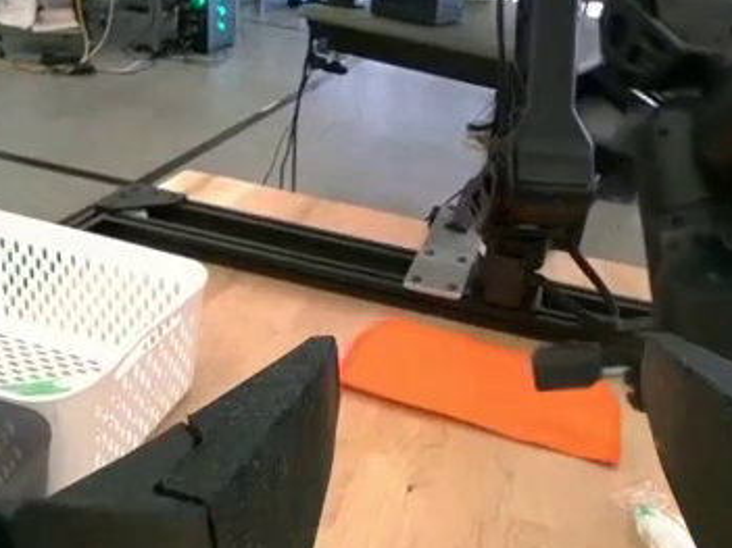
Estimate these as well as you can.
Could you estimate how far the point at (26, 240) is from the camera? About 47.3 centimeters from the camera.
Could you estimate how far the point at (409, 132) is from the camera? About 354.3 centimeters from the camera.
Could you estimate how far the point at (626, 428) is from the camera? About 46.3 centimeters from the camera.
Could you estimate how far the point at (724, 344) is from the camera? About 27.3 centimeters from the camera.
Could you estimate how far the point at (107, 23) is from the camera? About 432.5 centimeters from the camera.
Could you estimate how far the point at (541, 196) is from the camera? About 49.8 centimeters from the camera.
